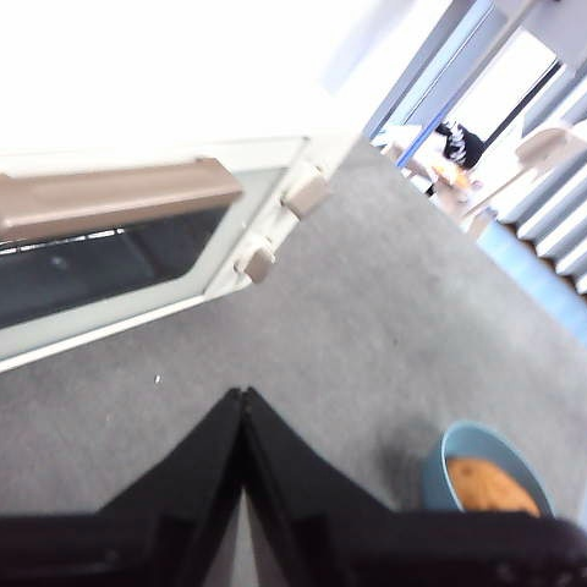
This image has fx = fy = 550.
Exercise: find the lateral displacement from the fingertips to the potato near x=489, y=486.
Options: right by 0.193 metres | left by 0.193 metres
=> right by 0.193 metres
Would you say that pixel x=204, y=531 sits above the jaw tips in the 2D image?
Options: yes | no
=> no
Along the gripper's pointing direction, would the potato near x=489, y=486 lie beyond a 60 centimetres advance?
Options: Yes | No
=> No
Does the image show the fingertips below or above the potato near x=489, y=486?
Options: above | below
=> above
